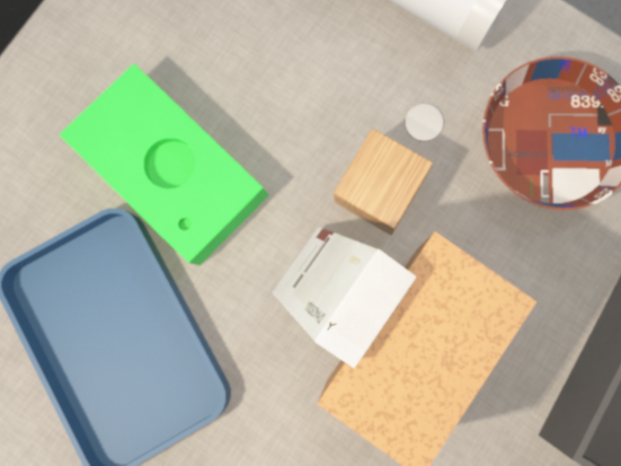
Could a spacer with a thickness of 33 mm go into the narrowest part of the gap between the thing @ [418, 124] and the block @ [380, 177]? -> no
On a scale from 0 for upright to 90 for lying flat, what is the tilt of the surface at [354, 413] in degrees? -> 90 degrees
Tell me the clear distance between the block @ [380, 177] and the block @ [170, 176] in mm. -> 43 mm
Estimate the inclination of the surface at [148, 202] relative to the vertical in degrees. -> 90 degrees
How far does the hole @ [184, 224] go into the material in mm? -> 6 mm
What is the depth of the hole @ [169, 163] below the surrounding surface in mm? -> 11 mm
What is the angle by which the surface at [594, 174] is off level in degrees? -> 0 degrees
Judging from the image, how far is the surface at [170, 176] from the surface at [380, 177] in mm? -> 131 mm
